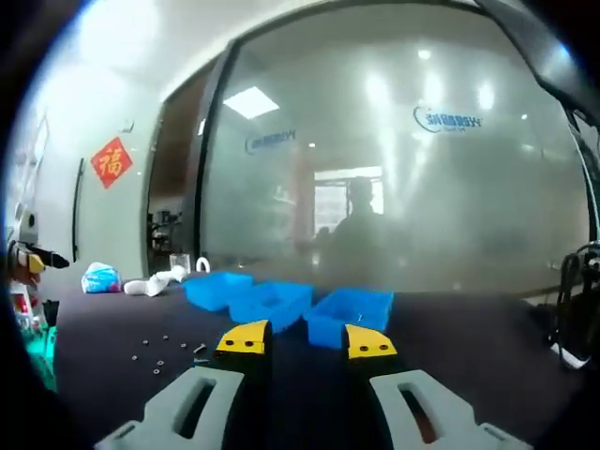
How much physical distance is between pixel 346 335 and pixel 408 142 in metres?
0.575

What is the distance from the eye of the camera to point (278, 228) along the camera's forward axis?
67.3 cm

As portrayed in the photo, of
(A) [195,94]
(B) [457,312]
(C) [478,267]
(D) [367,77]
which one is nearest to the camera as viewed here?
(B) [457,312]

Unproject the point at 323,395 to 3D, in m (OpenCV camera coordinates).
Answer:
(0.014, 0.175, 0.158)

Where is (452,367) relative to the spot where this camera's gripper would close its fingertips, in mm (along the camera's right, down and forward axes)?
(170, 120, 33)

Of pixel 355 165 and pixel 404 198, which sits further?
pixel 355 165

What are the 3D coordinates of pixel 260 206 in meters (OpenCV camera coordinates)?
(-0.185, -0.088, 0.705)

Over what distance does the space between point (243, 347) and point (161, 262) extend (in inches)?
68.25

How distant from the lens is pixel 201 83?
1.029 metres

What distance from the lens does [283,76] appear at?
67.2 centimetres

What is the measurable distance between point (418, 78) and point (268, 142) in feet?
2.012

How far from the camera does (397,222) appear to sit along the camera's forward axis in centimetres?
51.5

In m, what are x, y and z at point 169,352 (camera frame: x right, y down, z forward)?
(-0.202, 0.174, 0.188)

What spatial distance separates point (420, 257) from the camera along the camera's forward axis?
1.604 ft

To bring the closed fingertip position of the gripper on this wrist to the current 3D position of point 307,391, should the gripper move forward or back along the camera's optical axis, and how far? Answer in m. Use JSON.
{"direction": "forward", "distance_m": 0.037}

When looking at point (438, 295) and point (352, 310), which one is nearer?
point (352, 310)

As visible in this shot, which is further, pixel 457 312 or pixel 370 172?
pixel 370 172

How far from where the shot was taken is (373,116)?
53.3 cm

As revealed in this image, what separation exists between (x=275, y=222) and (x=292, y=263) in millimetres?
154

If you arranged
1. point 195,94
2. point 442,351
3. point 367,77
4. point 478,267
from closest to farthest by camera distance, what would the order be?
point 442,351 < point 478,267 < point 367,77 < point 195,94

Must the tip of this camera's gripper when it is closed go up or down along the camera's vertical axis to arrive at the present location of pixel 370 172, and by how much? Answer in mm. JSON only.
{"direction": "up", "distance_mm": 227}

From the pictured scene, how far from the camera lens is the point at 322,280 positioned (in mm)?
609

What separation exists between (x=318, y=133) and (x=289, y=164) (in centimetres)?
14.6

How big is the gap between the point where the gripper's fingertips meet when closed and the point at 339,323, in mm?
147

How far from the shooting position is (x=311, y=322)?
27.3 centimetres

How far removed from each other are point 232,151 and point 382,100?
635 mm

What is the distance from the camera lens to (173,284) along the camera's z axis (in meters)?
0.512
